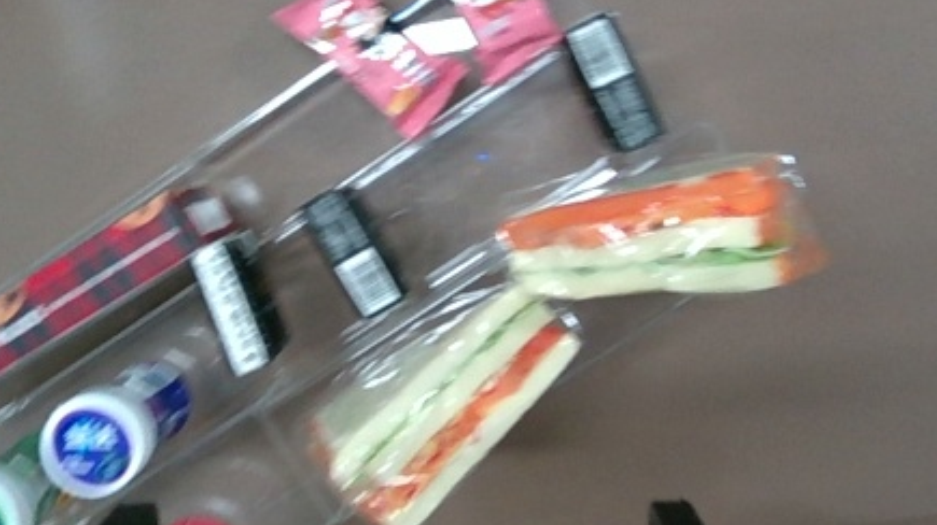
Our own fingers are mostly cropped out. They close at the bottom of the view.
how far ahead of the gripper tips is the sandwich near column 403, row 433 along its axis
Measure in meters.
0.203m along the approach axis.
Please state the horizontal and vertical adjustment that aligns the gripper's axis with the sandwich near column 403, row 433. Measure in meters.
You'd move 0.018m left and 0.065m down.
